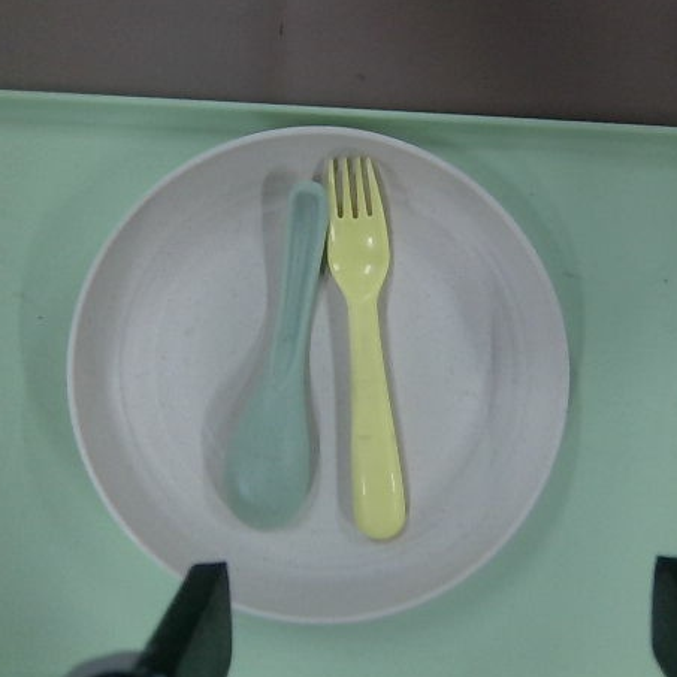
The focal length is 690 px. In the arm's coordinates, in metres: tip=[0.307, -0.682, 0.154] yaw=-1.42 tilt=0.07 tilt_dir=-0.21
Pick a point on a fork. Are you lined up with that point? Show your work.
Fork: at (357, 245)
Spot straight below the gripper: (408, 448)
Gap right in the picture ≈ -0.020 m
Gap up in the picture ≈ 0.087 m
Picture right, in the arm's axes = (cos(yaw), sin(yaw)) = (cos(-1.42), sin(-1.42)) = (0.150, -0.989)
Picture up, in the arm's axes = (-sin(yaw), cos(yaw)) = (0.989, 0.150)
Move = gap right × picture right + gap up × picture up = -0.020 × (0.150, -0.989) + 0.087 × (0.989, 0.150) = (0.083, 0.033) m
New position = tip + move = (0.307, -0.682) + (0.083, 0.033) = (0.390, -0.649) m
Length of the move = √(0.083² + 0.033²) = 0.089 m
Lined up (within 0.02 m)? 0.089 ≥ 0.02, so no
